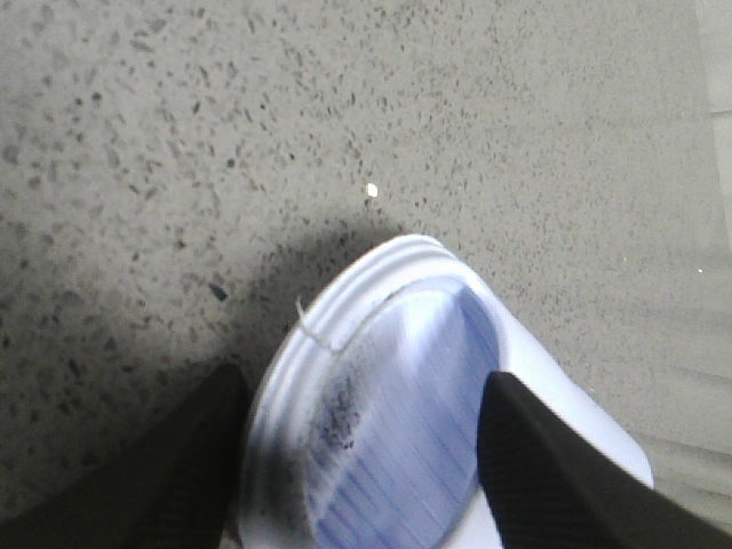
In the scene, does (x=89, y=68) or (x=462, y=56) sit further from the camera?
(x=462, y=56)

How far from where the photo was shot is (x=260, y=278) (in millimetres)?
133

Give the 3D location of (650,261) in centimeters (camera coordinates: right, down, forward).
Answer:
(18.1, 0.6, 36.3)

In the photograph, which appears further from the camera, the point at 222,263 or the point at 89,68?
the point at 222,263

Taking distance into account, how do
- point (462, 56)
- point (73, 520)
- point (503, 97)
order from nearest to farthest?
point (73, 520)
point (462, 56)
point (503, 97)

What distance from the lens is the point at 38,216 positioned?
9.7cm

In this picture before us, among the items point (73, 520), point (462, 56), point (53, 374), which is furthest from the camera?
point (462, 56)

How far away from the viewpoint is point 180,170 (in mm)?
117

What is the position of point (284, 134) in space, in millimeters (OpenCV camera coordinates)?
(-20, -28, 137)

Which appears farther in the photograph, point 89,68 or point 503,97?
point 503,97

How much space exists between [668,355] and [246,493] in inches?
15.15

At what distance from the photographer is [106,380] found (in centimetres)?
10.7

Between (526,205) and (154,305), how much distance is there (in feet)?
0.538

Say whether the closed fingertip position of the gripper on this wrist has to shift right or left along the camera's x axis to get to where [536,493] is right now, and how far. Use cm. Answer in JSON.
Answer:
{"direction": "right", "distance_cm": 2.6}

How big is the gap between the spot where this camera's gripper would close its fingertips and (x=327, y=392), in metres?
0.009

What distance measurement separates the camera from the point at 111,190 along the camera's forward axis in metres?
0.106

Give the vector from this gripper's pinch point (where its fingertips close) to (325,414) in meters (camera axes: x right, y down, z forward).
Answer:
(-0.008, 0.002, 0.004)

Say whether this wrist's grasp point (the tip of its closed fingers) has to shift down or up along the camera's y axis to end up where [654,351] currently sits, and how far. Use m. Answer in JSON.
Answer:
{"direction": "down", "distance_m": 0.034}

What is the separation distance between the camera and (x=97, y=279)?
0.105 metres

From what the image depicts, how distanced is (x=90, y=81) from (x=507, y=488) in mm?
104

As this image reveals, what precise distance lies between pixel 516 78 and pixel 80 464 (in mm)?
194

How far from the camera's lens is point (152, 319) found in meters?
0.114

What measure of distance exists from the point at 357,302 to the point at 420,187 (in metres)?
0.072

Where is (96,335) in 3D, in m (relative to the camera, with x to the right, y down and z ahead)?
(-0.050, 0.016, 0.106)

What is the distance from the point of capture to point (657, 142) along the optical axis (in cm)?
36.2

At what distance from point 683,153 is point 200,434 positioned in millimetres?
424

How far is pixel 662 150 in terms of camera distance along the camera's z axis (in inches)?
14.62
